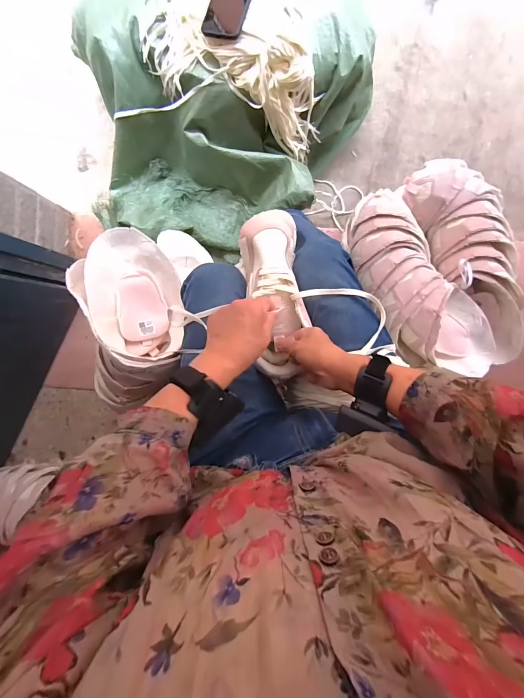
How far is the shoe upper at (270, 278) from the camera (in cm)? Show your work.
Endpoints: (264, 211), (289, 378)
True size: about 26.2 cm
Apparent size = sqrt((289 - 264)^2 + (378 - 211)^2) = 169 px
Focal length: about 320 px
Distance from the camera = focal length * true size / apparent size = 320 * 26.2 / 169 = 49.6 cm
